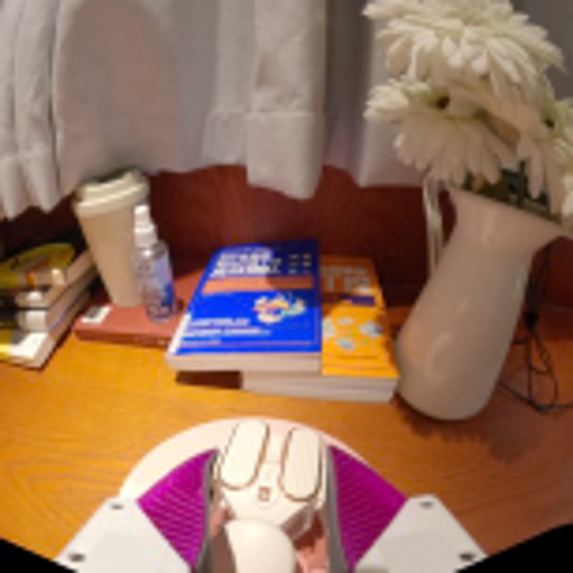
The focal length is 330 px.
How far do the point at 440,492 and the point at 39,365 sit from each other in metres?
0.459

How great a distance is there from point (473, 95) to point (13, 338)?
529 mm

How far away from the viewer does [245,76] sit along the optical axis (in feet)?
1.041

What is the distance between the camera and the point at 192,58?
281 mm

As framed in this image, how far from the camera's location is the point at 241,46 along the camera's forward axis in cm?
29.8

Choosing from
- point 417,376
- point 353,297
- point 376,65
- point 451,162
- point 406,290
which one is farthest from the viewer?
point 406,290

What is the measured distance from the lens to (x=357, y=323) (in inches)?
13.53

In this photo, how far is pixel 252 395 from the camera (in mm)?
310

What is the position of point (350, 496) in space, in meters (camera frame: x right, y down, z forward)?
(0.024, 0.072, 0.096)

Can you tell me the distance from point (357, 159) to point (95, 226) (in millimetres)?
281

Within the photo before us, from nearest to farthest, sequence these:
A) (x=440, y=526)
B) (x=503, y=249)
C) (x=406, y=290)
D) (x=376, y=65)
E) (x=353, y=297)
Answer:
(x=440, y=526) < (x=503, y=249) < (x=376, y=65) < (x=353, y=297) < (x=406, y=290)

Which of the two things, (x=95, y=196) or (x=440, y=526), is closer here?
(x=440, y=526)

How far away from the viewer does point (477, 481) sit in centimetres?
22.4

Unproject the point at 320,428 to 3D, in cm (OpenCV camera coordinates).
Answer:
(3.2, 12.9, 28.0)

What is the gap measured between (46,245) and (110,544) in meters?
0.489

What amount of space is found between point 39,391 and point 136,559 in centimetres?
34.6

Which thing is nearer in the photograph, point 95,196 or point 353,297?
point 95,196

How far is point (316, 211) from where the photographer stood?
42.8cm

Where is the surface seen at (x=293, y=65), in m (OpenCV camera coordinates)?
(0.008, -0.160, 0.195)

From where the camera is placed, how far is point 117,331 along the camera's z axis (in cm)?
34.8

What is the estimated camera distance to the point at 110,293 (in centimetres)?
37.6

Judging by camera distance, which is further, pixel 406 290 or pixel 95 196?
pixel 406 290

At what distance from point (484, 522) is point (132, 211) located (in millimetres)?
464
